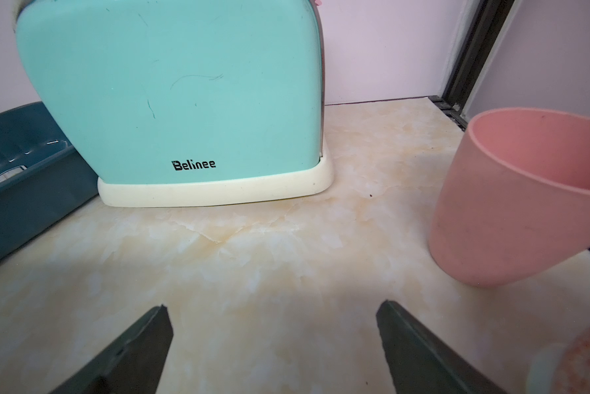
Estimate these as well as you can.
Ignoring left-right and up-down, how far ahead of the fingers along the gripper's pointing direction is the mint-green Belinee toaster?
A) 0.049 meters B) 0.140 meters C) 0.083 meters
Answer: B) 0.140 meters
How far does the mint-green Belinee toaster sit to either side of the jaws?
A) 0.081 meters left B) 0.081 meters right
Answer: A) 0.081 meters left
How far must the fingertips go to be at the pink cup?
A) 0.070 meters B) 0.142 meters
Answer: B) 0.142 meters
